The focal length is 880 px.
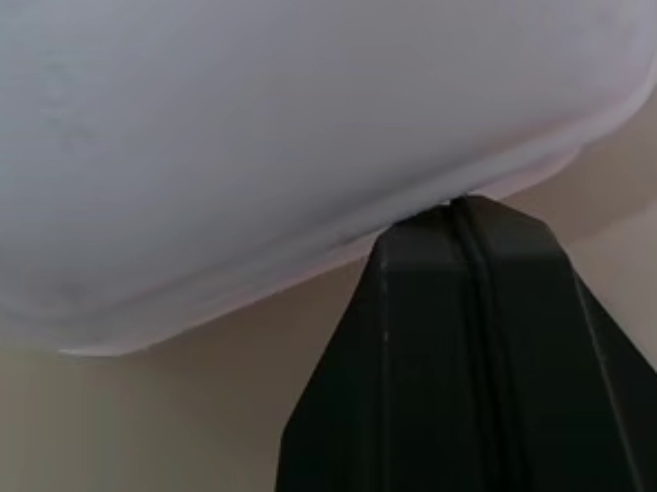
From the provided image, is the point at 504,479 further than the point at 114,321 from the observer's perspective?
No

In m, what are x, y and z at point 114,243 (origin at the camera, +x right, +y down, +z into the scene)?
(-0.020, 0.000, 0.084)

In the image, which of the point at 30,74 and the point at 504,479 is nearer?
the point at 504,479

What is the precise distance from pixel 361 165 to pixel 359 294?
16 mm

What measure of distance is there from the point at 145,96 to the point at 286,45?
0.57 inches

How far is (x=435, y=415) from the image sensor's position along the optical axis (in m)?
0.063

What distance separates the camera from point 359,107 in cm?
8.5

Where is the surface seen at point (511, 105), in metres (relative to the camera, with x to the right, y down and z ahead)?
(0.019, -0.014, 0.087)

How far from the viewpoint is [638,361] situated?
0.224ft

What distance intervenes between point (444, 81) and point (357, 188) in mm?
14

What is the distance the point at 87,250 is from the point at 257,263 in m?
0.016

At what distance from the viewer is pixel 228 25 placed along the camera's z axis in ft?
0.283

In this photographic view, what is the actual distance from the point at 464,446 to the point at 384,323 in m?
0.012

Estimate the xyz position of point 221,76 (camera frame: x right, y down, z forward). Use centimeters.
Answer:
(-1.0, -1.7, 8.6)

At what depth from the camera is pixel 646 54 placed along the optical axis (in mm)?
95

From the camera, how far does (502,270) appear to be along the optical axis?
2.82 inches

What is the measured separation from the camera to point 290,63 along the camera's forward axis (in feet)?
0.282

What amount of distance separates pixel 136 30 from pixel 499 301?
0.045m

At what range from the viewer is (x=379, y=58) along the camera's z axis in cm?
8.6

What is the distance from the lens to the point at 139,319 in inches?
3.40
